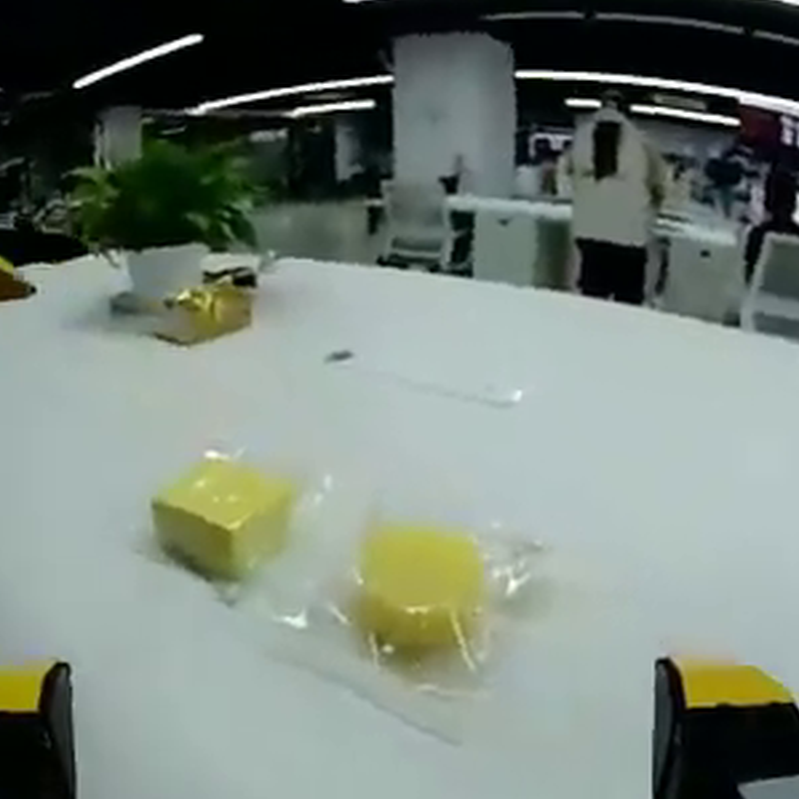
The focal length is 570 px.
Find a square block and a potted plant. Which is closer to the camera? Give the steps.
Square block: at (223, 514), depth ≈ 36.5 cm
Potted plant: at (161, 204), depth ≈ 88.3 cm
Comparison: 36.5 < 88.3
Answer: square block
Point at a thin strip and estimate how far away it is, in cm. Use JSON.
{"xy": [423, 378], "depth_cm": 68.5}
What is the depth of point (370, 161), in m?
5.492
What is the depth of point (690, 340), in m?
0.846
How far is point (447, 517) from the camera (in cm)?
43.0
